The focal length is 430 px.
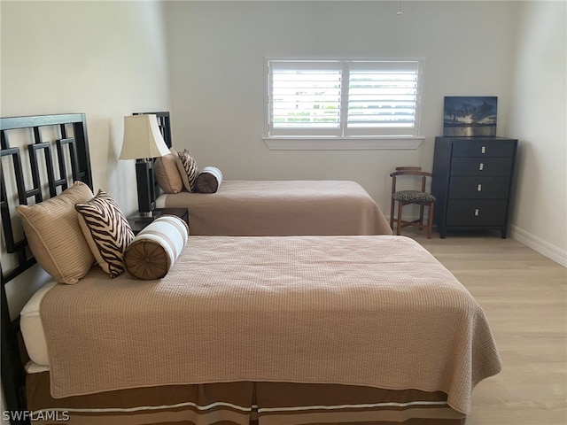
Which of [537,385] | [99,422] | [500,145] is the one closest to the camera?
[99,422]

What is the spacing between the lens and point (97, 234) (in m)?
1.81

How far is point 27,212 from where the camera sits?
5.41ft

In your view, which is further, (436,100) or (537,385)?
(436,100)

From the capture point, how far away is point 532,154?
4.13 m

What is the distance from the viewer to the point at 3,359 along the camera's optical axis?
5.15 feet

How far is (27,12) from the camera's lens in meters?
1.84

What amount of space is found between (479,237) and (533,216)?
0.55 meters

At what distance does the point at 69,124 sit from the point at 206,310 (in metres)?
1.29

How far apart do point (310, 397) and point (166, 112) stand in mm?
3012

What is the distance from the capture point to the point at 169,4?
429cm

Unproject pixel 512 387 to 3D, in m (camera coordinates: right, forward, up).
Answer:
(1.14, 2.12, -0.87)

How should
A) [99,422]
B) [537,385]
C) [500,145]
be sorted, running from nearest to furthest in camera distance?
[99,422]
[537,385]
[500,145]

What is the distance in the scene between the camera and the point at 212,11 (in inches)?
170

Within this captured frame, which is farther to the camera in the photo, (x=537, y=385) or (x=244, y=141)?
(x=244, y=141)

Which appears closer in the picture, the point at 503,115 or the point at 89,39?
the point at 89,39

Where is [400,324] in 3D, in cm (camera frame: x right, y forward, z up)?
(46, 169, -44)

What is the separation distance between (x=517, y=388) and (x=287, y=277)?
131cm

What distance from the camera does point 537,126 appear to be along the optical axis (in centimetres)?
408

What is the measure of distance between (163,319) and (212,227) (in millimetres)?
1753

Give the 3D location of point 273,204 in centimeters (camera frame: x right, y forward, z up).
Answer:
(-8, 340, 6)

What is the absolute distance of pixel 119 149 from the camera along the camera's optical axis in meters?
3.02

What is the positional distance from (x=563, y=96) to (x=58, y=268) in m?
4.02
